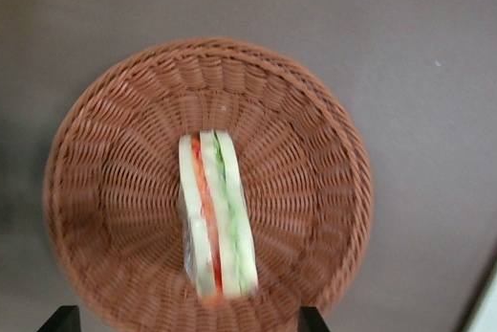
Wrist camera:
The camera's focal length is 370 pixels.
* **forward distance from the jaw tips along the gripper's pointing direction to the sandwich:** 5.2in.
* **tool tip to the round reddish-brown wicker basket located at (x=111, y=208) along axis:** 8.5in.
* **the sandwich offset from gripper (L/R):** Right by 0.4in.
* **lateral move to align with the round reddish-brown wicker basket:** Left by 3.8in.
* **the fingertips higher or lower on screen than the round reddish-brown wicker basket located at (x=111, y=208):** Lower.
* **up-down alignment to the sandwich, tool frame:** Up by 0.5in.
